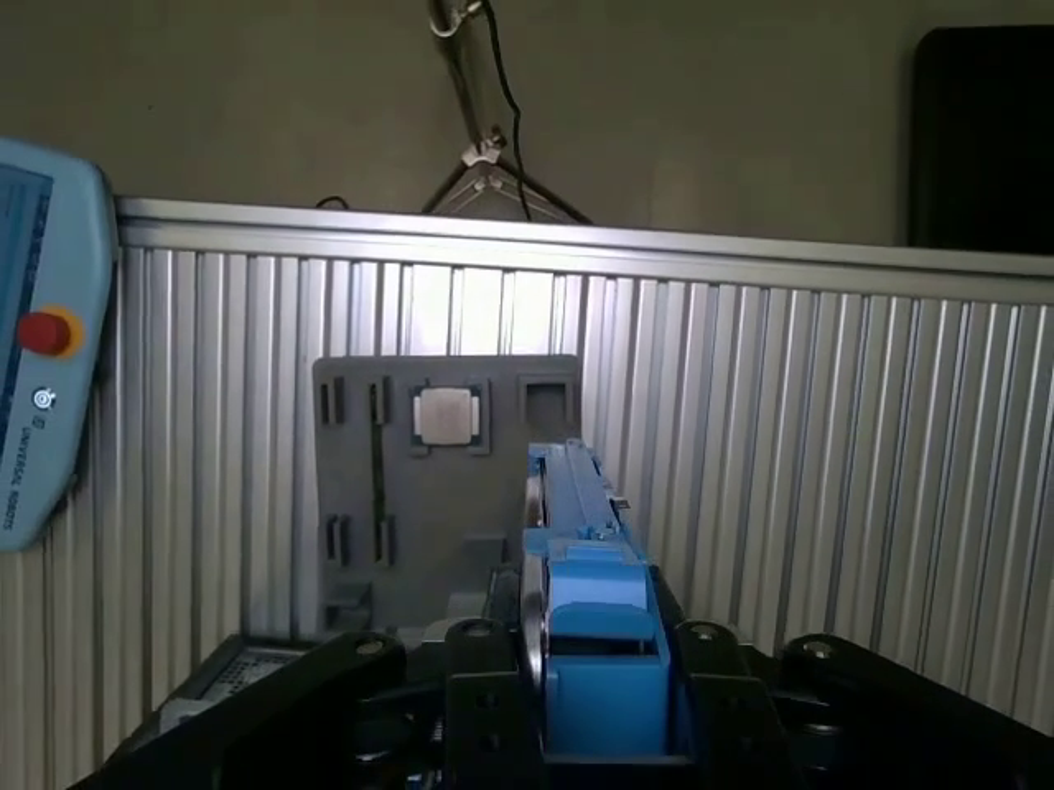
How far from the ribbed aluminium table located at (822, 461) is the grey plastic fixture plate located at (447, 509)?
[A] 302 mm
[B] 146 mm
[C] 71 mm
[D] 34 mm
Answer:
A
Not the length, the width: how wide is the small square silver chip?
[A] 8 mm
[B] 27 mm
[C] 15 mm
[D] 51 mm
Answer:
D
